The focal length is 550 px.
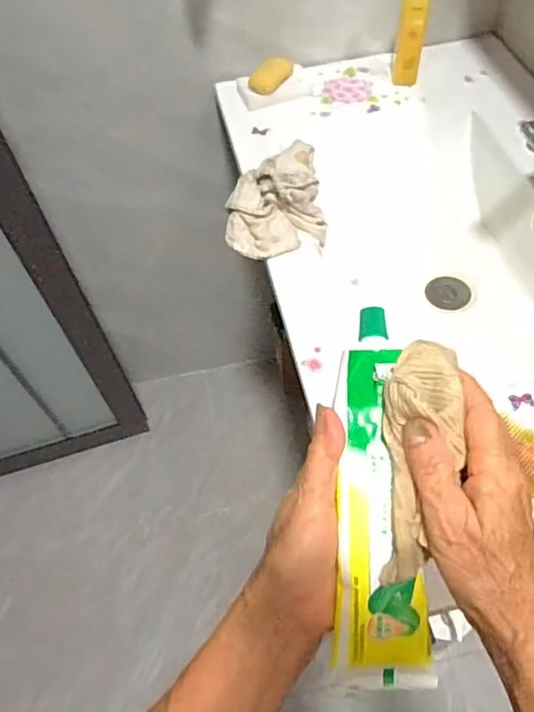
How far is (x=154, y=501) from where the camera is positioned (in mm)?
1331

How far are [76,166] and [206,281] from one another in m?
0.397

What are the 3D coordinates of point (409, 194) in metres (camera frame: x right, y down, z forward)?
(0.214, -0.242, 0.828)

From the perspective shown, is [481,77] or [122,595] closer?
[481,77]

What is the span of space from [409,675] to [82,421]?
117.3 centimetres

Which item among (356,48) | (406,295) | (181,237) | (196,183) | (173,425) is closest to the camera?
(406,295)

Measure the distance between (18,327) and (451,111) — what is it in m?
0.898

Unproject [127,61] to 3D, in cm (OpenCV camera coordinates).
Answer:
(-22.7, -48.1, 90.5)

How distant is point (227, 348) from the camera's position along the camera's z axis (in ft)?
4.752

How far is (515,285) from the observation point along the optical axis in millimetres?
758

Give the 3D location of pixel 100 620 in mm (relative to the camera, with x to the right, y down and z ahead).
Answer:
(-367, 586, 1223)

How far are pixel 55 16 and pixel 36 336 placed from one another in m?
0.602

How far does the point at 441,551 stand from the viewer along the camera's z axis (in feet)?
0.889

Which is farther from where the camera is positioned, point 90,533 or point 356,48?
point 90,533

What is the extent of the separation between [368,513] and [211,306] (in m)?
1.107

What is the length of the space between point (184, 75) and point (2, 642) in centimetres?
120.8

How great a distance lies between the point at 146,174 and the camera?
3.566 ft

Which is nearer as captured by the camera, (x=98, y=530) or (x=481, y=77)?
(x=481, y=77)

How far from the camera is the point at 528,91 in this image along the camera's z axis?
2.755ft

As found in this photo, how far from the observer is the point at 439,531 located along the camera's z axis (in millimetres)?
272

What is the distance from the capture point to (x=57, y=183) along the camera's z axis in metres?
1.056

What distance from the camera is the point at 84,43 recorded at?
86.3 cm

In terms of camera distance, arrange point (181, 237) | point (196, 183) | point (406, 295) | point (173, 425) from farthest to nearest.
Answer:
1. point (173, 425)
2. point (181, 237)
3. point (196, 183)
4. point (406, 295)
